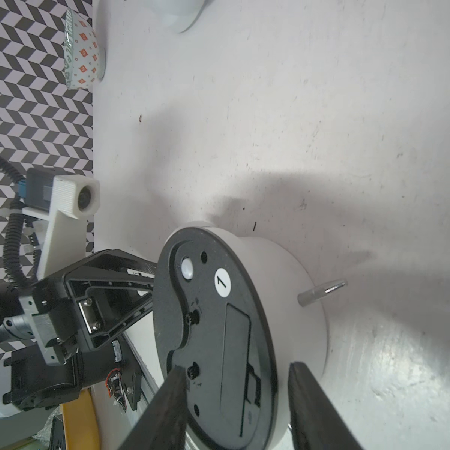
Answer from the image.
How far to the side of the end effector does the black back plate at column 214, row 332 lie, in cm? 0.3 centimeters left
How far forward along the gripper's pointing direction does the black back plate at column 214, row 332 sit relative to the gripper's fingertips, in cm? 1.8 centimeters
Report the black back plate at column 214, row 332's offset above or below the gripper's aim line in the gripper frame. In cm, please. 0.3 centimeters up
